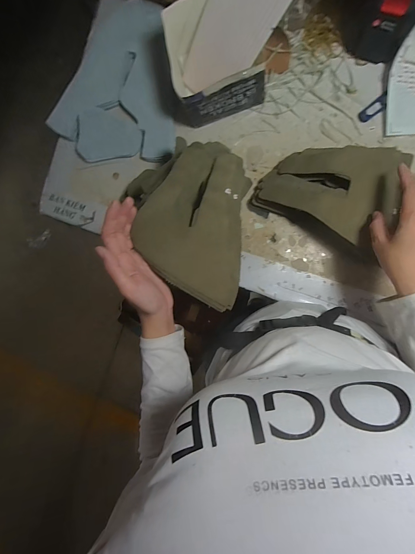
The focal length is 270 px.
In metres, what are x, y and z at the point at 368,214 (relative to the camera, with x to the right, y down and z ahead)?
(0.226, -0.088, 0.380)

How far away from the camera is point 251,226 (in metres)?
0.47

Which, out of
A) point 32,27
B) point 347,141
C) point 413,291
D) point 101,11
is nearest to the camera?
point 413,291

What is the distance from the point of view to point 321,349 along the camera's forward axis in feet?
0.92

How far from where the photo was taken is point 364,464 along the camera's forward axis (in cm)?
15.0

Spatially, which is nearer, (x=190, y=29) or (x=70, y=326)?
(x=190, y=29)

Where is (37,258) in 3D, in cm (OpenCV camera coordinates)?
(-109.3, -12.1, 173.7)

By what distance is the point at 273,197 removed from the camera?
430mm

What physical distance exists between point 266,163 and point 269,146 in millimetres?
30

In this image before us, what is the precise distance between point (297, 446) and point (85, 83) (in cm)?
64.1

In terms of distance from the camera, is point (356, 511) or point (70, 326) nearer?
point (356, 511)

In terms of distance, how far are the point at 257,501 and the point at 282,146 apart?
483mm

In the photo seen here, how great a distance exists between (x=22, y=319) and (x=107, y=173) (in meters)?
1.57

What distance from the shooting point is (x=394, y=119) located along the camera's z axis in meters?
0.42

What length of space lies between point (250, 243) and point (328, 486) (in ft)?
1.21

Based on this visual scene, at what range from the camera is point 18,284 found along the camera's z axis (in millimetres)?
1669

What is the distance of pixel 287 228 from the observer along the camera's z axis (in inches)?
18.23

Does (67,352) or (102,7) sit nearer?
(102,7)

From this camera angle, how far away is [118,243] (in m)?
0.32

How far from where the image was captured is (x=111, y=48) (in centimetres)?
50.0

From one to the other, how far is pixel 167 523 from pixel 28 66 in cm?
243.1

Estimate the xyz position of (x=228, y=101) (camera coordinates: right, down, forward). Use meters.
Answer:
(0.034, -0.282, 0.435)

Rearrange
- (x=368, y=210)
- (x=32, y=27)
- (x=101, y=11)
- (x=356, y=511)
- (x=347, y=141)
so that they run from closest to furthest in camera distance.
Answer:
(x=356, y=511)
(x=368, y=210)
(x=347, y=141)
(x=101, y=11)
(x=32, y=27)
